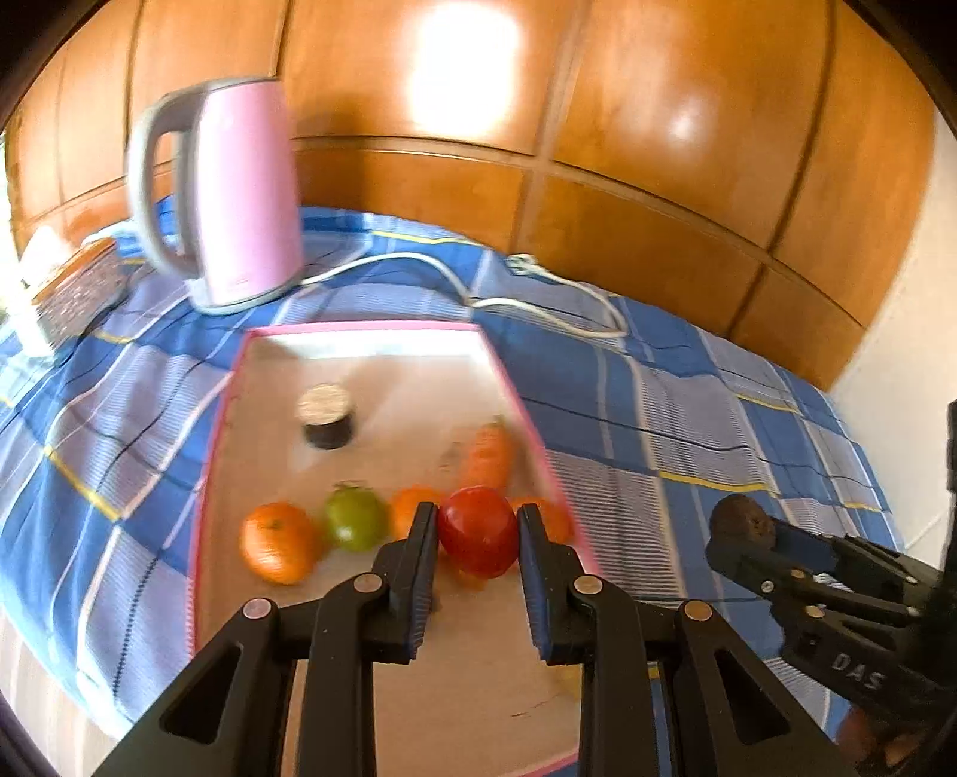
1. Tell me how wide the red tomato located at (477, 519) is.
2.4cm
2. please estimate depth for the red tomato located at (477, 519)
10.7cm
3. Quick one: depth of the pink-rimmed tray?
12.8cm
